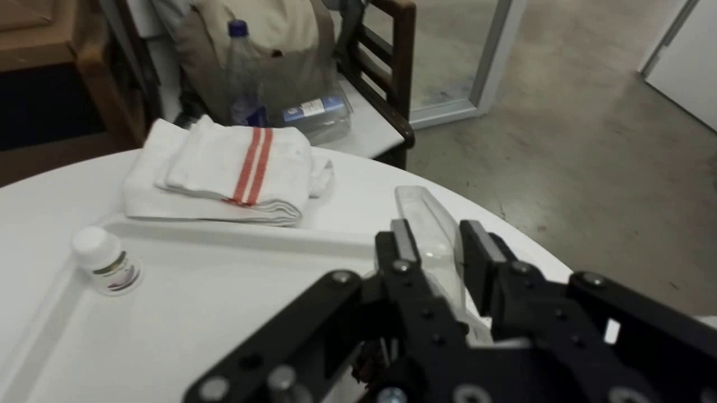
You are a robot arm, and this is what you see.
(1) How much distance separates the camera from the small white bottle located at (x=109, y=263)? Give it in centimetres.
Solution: Looks like 37.7 cm.
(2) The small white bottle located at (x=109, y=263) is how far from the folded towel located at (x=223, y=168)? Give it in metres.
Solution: Estimated: 0.143 m.
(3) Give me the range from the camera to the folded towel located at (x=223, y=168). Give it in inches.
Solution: Estimated at 17.6 in.
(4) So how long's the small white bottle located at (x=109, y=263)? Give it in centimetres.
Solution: 7.2 cm or so.
